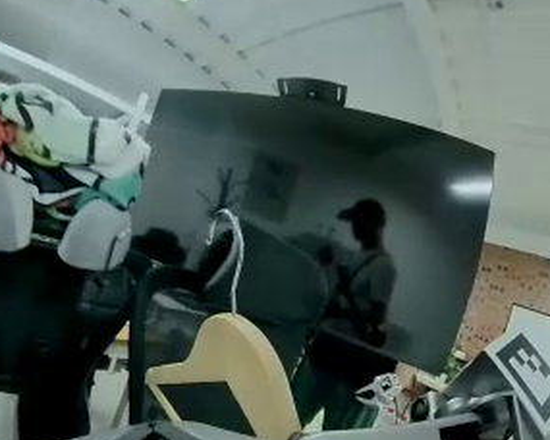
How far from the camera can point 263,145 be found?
1.05 metres

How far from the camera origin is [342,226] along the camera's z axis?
957mm

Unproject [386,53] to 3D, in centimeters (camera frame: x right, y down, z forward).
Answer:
(90.5, -124.7, 223.9)

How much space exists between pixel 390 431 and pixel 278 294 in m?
0.48

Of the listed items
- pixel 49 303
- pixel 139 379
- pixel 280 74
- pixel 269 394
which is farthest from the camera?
pixel 280 74

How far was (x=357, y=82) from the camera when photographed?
8.752 feet

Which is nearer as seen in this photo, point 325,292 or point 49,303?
point 49,303

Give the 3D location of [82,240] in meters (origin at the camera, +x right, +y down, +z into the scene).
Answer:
(-0.257, 0.021, 0.336)

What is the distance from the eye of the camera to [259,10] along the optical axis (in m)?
2.09

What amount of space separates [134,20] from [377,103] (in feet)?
7.59

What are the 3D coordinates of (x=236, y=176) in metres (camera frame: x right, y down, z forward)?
(-0.128, -0.152, 1.032)

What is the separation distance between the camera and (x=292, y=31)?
2258mm

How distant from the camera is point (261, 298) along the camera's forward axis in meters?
0.56

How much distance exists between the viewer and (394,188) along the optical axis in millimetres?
969

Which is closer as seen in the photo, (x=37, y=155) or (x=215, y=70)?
(x=37, y=155)

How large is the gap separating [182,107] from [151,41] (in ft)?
6.23

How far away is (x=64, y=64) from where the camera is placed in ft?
7.36

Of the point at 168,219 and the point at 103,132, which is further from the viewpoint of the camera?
the point at 168,219

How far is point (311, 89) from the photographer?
115.9 centimetres

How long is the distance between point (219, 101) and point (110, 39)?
6.135 ft

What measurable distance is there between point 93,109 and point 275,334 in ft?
6.55

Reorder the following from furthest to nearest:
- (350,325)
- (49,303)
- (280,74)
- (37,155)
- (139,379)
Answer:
1. (280,74)
2. (350,325)
3. (49,303)
4. (139,379)
5. (37,155)

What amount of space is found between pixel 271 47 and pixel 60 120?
253.2 cm
